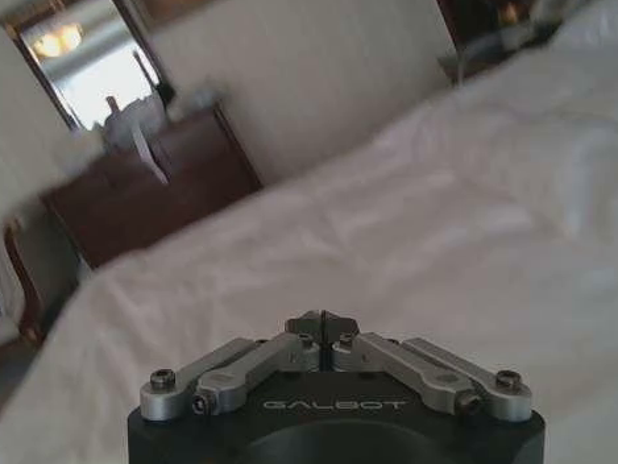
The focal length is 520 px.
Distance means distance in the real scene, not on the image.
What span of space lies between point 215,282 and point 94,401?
34.2cm

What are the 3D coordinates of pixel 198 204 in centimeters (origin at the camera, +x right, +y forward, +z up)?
(-66.2, 306.0, 16.2)

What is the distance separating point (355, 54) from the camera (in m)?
3.395

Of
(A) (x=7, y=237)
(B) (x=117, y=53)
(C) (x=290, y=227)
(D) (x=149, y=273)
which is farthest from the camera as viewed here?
(B) (x=117, y=53)

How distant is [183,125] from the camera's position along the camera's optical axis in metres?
2.913

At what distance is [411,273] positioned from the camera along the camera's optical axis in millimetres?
763

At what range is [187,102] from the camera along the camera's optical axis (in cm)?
292.3

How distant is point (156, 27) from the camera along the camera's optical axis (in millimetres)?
3161

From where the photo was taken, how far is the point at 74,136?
9.979 feet

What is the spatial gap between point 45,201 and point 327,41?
201.2 centimetres

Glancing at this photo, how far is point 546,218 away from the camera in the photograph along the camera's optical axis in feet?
2.351

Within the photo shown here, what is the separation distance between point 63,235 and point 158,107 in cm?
111.4

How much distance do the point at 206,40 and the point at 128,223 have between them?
1267 millimetres

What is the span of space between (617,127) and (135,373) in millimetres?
864

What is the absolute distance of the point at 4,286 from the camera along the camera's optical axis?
2.827m

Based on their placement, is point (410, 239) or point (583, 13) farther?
point (583, 13)

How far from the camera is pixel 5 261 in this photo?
275.7 cm

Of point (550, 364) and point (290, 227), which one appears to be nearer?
point (550, 364)

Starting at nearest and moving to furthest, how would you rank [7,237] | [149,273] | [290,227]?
[290,227], [149,273], [7,237]

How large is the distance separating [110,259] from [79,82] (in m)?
1.140

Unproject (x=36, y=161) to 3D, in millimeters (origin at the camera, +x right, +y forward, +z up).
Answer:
(-1794, 3301, 463)

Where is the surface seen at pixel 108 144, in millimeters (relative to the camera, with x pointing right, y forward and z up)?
(-1215, 3062, 531)
